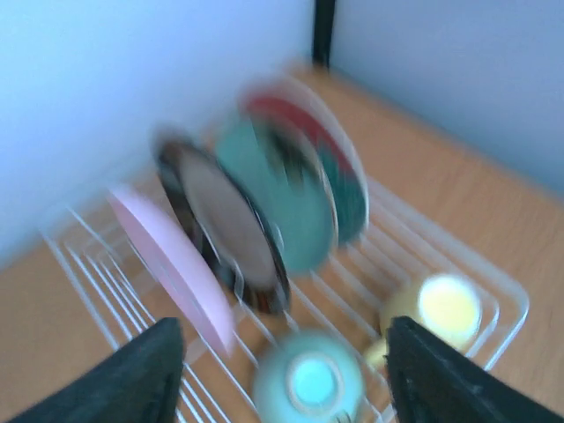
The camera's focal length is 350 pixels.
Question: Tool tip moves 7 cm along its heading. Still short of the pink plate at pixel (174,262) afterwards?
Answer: yep

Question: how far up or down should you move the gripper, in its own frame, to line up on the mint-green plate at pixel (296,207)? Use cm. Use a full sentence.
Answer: For the arm to point straight at the mint-green plate at pixel (296,207), its up/down shift in the end effector's frame is 8.0 cm down.

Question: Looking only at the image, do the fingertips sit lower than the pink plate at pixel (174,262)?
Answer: Yep.

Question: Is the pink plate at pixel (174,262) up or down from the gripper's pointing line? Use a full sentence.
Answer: For pointing at the pink plate at pixel (174,262), the required vertical shift in the end effector's frame is down.

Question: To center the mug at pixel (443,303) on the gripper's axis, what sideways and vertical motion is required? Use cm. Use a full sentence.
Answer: To center the mug at pixel (443,303) on the tool axis, the gripper moves 14.4 cm to the right and 13.2 cm down.

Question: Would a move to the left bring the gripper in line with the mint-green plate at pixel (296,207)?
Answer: nope

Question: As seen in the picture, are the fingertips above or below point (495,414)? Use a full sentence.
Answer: The fingertips appear above point (495,414) in the picture.

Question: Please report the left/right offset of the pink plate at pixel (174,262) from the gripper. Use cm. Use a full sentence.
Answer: The lateral offset of the pink plate at pixel (174,262) from the gripper fingertips is 8.1 cm to the left.

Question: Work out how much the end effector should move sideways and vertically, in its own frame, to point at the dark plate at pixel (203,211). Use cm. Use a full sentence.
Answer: The sideways and vertical offset from the gripper's axis to the dark plate at pixel (203,211) is 8.5 cm to the left and 8.0 cm down.

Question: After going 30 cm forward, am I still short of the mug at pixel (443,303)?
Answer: nope

